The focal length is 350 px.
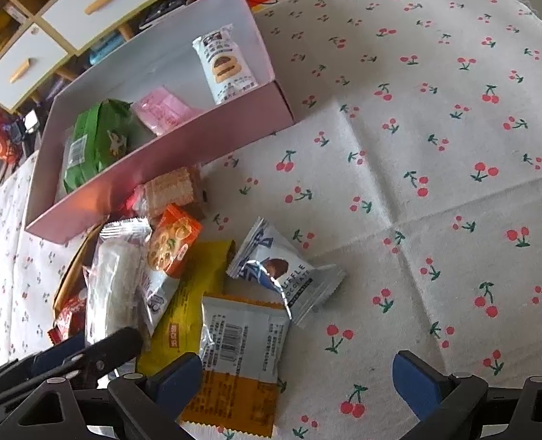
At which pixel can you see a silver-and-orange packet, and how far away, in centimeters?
[240,362], 17.3 centimeters

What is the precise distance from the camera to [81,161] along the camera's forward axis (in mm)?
262

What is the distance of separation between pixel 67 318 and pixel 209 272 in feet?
0.398

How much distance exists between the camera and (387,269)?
18.1 centimetres

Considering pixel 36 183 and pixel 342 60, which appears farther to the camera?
pixel 36 183

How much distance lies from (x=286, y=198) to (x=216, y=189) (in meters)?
0.057

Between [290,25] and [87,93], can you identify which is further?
[87,93]

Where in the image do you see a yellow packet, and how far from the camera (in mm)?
[187, 304], 195 mm

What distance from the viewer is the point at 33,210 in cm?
28.2

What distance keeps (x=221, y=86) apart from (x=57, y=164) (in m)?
0.204

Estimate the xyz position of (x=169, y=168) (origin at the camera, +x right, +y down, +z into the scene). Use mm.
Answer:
(-77, -41, 260)

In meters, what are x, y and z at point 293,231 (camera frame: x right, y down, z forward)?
(0.014, 0.007, 0.214)

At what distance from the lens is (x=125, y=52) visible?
0.349 meters

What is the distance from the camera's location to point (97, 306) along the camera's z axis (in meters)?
0.202

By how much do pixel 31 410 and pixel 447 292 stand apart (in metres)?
0.181

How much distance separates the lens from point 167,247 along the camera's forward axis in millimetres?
203

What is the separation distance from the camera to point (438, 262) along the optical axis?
172 millimetres

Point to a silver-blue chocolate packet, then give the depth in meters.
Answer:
[288,277], 0.183 meters

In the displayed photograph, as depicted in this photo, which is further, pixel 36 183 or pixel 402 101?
pixel 36 183

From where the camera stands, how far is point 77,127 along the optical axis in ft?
0.961
